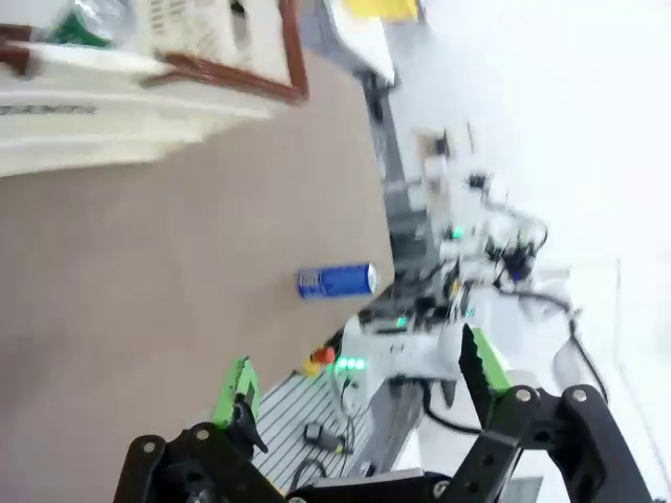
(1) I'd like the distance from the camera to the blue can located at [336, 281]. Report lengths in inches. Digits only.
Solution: 24
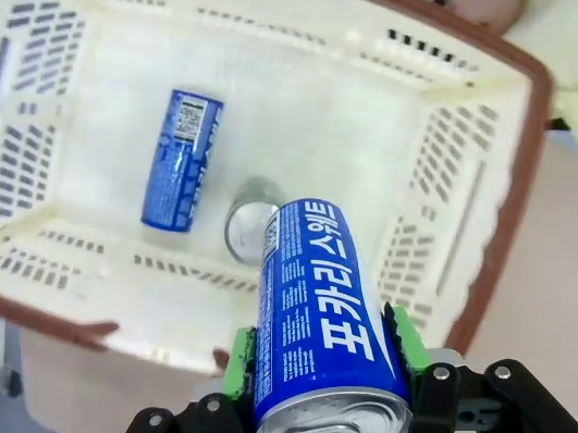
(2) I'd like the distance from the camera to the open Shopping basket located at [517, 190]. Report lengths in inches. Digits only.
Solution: 8
